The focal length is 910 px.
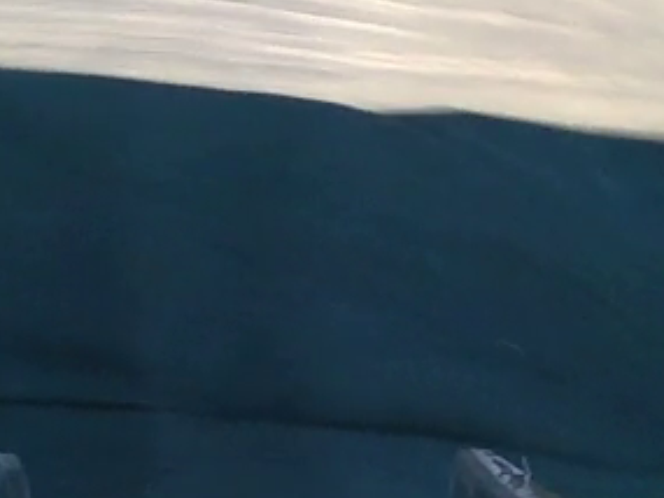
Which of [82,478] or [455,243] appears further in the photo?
[455,243]

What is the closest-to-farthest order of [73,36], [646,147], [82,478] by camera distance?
1. [82,478]
2. [73,36]
3. [646,147]

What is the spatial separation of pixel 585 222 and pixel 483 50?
0.215 feet

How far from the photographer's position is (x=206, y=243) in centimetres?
26.0

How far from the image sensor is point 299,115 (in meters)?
0.283

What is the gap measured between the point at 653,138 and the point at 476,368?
10.9 centimetres

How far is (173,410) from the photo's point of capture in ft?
0.803

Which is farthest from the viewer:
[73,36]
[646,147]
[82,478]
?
[646,147]

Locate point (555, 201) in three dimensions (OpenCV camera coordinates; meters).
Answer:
(0.070, -0.015, 0.301)

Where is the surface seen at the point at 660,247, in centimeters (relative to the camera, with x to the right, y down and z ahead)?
(10.5, 0.0, 30.7)

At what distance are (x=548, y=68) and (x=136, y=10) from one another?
0.449ft

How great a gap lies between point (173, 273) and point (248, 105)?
0.189 feet

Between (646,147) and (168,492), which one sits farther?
(646,147)

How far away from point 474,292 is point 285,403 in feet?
0.227

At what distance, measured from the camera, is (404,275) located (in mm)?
277

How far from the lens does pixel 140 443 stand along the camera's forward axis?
0.239 metres

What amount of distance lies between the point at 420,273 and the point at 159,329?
8.1 cm

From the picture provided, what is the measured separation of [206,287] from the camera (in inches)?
10.11

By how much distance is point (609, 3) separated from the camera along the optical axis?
1.098 ft

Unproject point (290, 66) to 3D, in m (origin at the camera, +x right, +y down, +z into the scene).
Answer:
(-0.014, -0.056, 0.290)

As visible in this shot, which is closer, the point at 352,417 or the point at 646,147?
the point at 352,417

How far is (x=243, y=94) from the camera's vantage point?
28.0 centimetres

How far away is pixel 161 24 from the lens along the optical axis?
0.280 metres
